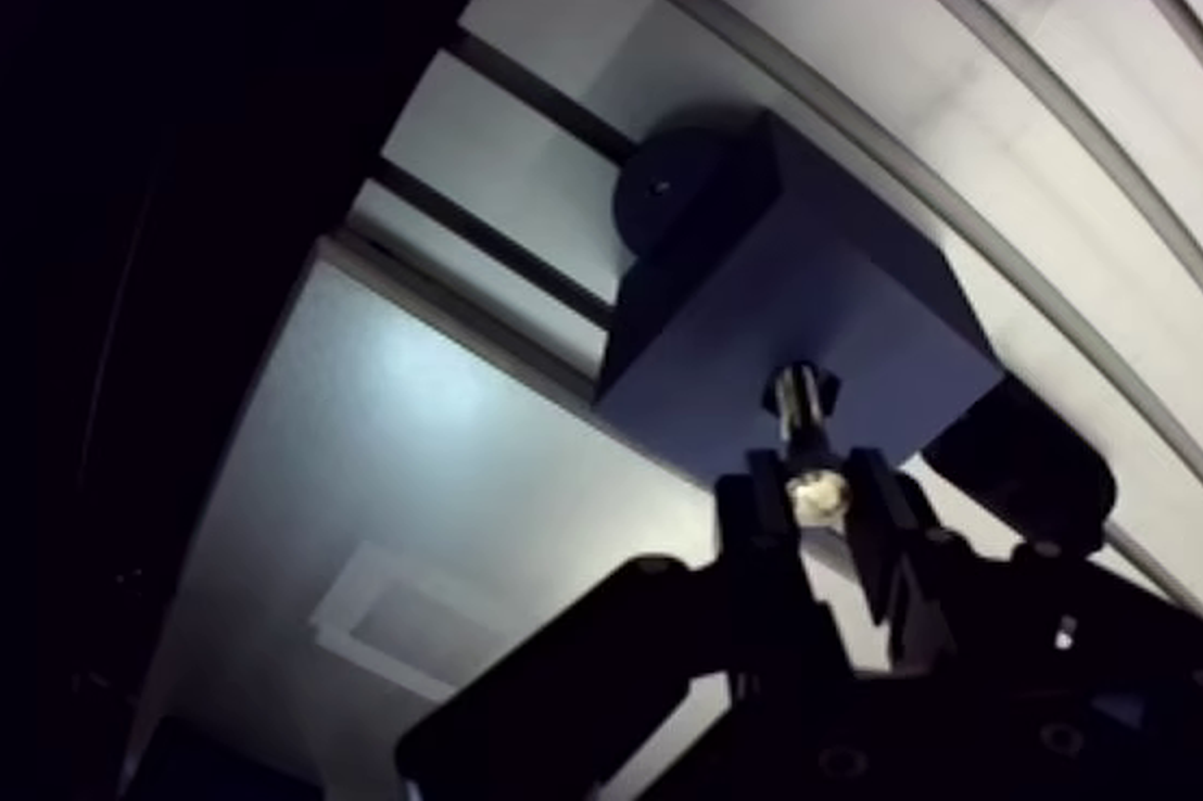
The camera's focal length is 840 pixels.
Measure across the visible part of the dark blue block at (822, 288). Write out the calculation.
True size: about 9.6 cm
Endpoints: (615, 313), (951, 274)
Size in pixels = sqrt((951 - 615)^2 + (313 - 274)^2) = 338 px
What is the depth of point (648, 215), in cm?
24.1
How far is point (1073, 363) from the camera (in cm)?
27.3
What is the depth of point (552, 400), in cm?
28.2
